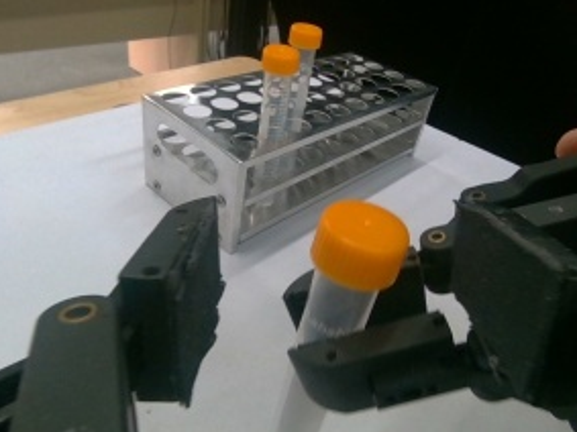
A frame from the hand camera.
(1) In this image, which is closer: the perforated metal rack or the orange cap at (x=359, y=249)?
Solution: The orange cap.
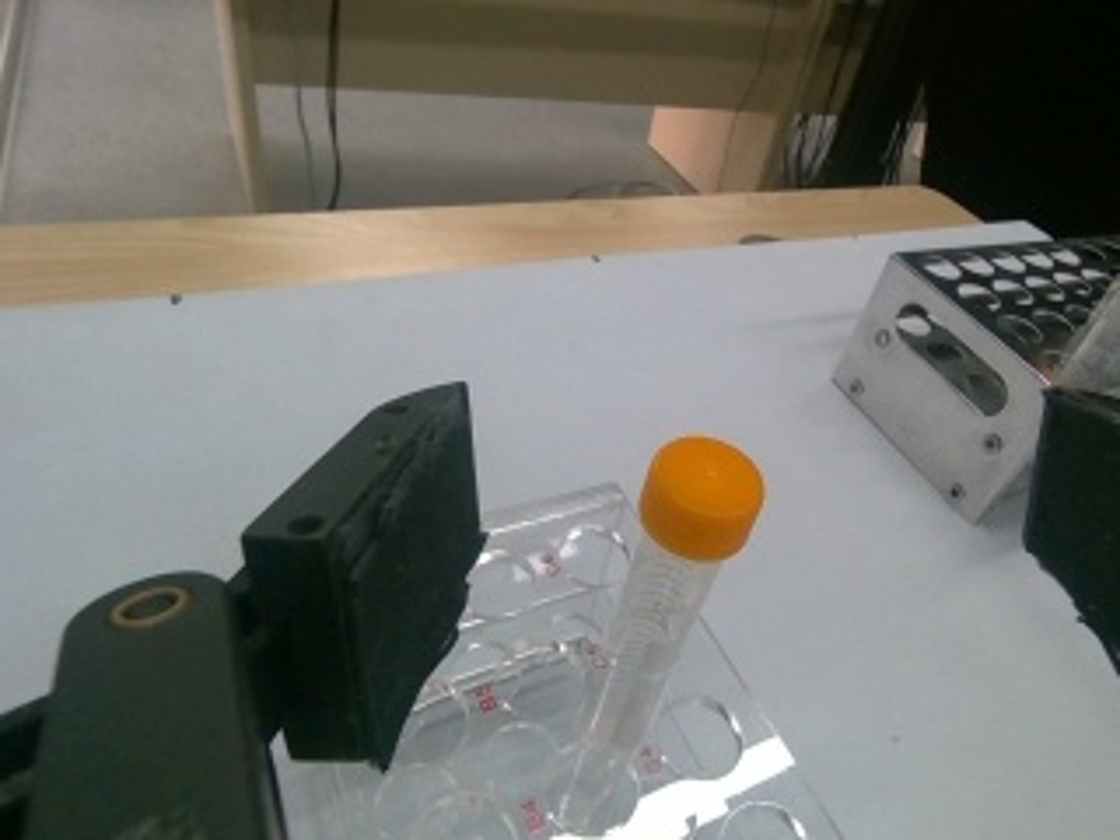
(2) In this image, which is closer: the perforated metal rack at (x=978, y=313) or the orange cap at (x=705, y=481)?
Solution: The orange cap.
